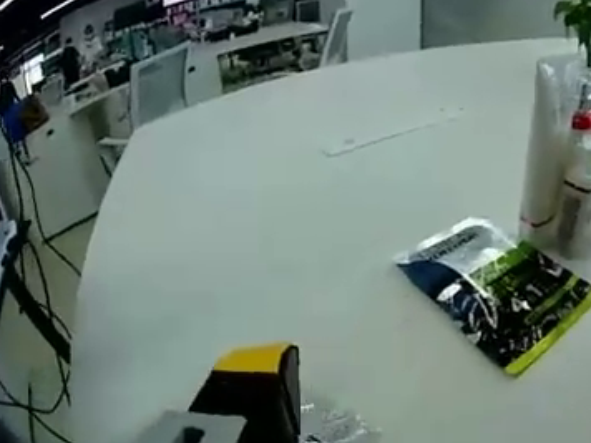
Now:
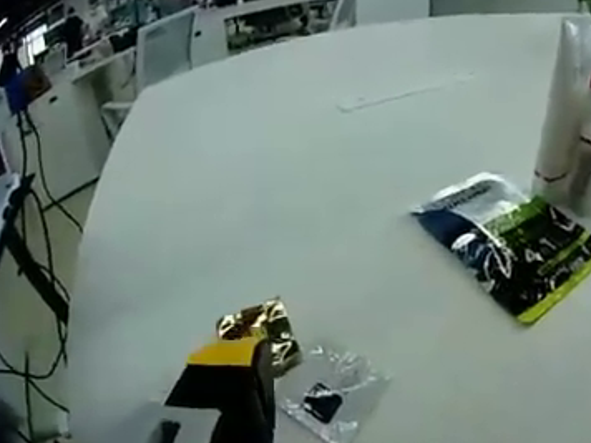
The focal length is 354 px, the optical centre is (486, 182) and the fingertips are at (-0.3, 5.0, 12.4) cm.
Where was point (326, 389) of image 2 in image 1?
[318, 441]
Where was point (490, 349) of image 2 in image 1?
[478, 400]
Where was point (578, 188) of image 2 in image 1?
[565, 231]
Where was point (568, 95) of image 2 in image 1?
[549, 139]
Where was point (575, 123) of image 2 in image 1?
[558, 167]
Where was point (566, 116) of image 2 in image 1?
[549, 161]
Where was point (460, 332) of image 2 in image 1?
[447, 385]
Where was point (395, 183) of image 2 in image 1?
[383, 230]
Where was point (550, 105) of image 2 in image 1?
[531, 150]
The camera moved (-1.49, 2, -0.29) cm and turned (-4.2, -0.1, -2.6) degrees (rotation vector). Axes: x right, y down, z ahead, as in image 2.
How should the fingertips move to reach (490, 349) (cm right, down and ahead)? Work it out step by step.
Match in image 1: (478, 400)
Lens distortion: too large to triangulate
Depth ≈ 22.4 cm
Right of the camera ≈ 0.3 cm
Down from the camera ≈ 11.5 cm
From the fingertips = (right, down, depth) − fingertips = (0.3, 11.5, 22.4) − (-0.3, 5.0, 12.4) = (0.6, 6.5, 10.0) cm
Is that point where the fingertips would close? no
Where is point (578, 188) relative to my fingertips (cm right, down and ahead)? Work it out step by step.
Match in image 1: (565, 231)
Lens distortion: too large to triangulate
Depth ≈ 33.1 cm
Right of the camera ≈ 8.8 cm
Down from the camera ≈ 0.6 cm
From the fingertips = (right, down, depth) − fingertips = (8.8, 0.6, 33.1) − (-0.3, 5.0, 12.4) = (9.1, -4.4, 20.7) cm
Is that point where the fingertips would close? no
